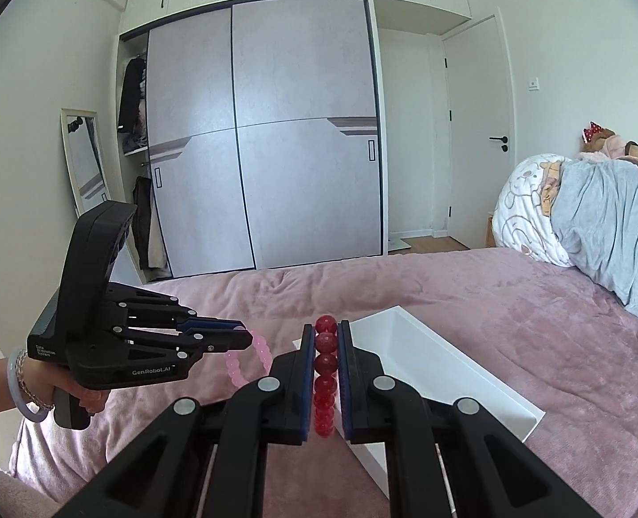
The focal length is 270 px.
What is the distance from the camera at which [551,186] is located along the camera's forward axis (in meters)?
0.629

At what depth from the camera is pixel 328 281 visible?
638 millimetres

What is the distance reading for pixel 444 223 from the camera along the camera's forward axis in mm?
2572

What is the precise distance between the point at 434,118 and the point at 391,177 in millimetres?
755

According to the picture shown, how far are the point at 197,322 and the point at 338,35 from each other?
1.919 m

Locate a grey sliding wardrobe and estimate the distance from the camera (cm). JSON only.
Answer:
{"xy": [265, 144], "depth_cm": 159.4}

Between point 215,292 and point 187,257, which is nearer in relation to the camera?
point 215,292

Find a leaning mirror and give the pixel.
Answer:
(84, 157)

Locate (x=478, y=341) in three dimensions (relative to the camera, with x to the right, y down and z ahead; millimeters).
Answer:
(308, 161, 447)

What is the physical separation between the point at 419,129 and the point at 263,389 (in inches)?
103.70

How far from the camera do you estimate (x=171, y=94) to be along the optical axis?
4.532 feet

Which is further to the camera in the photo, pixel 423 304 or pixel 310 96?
pixel 310 96

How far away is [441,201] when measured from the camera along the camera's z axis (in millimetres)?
2487

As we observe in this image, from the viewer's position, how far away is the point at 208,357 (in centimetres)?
45.4

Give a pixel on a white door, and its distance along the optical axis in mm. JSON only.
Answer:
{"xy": [478, 131], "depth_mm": 1772}

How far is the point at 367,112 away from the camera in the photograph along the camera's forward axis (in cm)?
158.4

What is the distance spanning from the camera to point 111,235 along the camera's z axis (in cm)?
11.3

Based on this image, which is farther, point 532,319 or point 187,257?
point 187,257

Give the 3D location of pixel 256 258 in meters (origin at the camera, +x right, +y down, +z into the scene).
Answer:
(-0.437, -0.002, 1.878)

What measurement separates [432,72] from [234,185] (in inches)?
81.90
